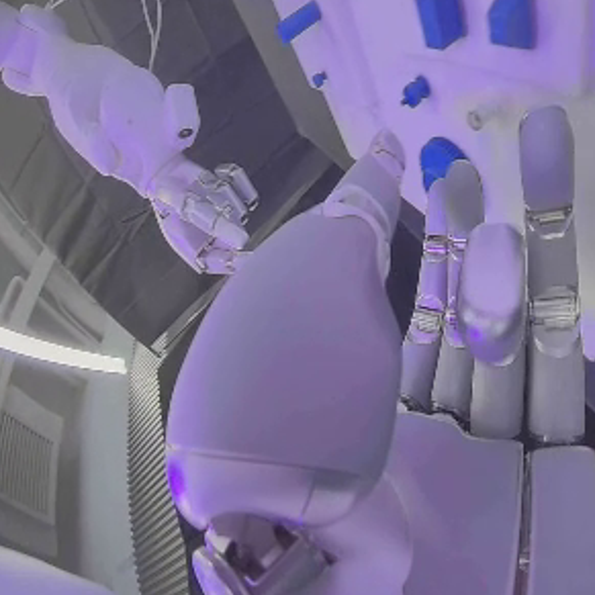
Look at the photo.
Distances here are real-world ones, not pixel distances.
How much is the distance from point column 456, row 68 to point column 418, row 99? No need to be exact. Answer: 0.04 meters
Point column 328, row 25 to point column 275, row 207, how far? No need to be exact. Answer: 1.12 meters
how much behind point column 328, row 25 is point column 275, row 207
No need to be exact. Answer: 1.10 meters
How far apart, point to point, are point column 268, row 105 and point column 299, row 176? No need to be exact. Answer: 0.30 meters
which one is more distant point column 250, row 133 or point column 456, row 68 Answer: Point column 250, row 133
Compute the depth of point column 299, row 176 in camera coordinates. No need to be exact. Answer: 1.26 meters
